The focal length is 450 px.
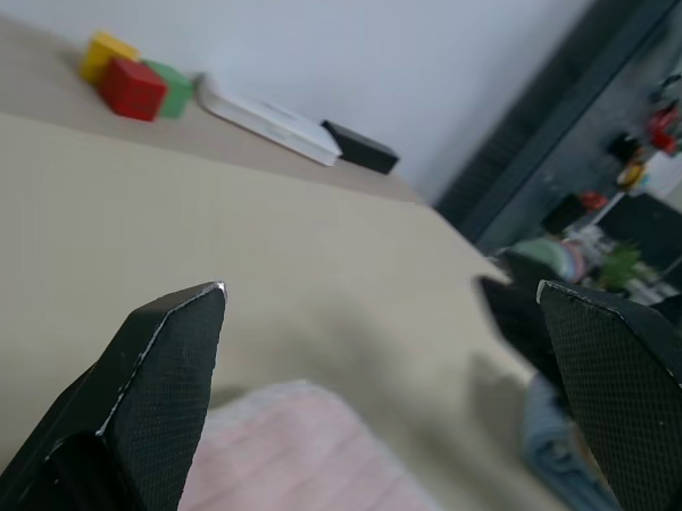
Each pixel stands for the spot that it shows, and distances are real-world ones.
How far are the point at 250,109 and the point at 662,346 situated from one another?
552 millimetres

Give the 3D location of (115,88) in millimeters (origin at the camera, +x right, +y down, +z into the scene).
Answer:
(-202, -151, 399)

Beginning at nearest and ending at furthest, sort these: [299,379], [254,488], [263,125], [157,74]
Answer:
[254,488] < [299,379] < [157,74] < [263,125]

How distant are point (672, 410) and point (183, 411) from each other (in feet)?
0.25

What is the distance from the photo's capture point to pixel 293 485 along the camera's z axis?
17.2cm

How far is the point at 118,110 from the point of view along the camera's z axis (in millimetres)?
401

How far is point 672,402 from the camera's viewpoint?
0.06 metres

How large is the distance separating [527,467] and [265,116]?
47.7 centimetres

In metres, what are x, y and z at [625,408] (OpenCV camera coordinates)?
(0.047, 0.025, 0.072)

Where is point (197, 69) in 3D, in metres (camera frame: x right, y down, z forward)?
(-0.186, -0.241, 0.575)

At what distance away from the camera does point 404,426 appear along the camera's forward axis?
27.9 cm

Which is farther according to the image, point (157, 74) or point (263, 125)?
point (263, 125)

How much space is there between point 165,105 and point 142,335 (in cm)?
43.5

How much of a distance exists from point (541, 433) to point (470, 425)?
0.05 metres

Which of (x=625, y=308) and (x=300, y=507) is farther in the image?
(x=300, y=507)

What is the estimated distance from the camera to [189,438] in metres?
0.08

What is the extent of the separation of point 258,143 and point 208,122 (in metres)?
0.07

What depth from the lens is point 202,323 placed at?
9.1 cm

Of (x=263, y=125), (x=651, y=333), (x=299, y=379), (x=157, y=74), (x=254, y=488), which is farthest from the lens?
(x=263, y=125)

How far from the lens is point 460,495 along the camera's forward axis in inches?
10.17

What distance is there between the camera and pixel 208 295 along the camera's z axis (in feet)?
0.31

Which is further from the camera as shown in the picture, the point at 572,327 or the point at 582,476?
the point at 582,476

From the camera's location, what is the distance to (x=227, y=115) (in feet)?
1.80
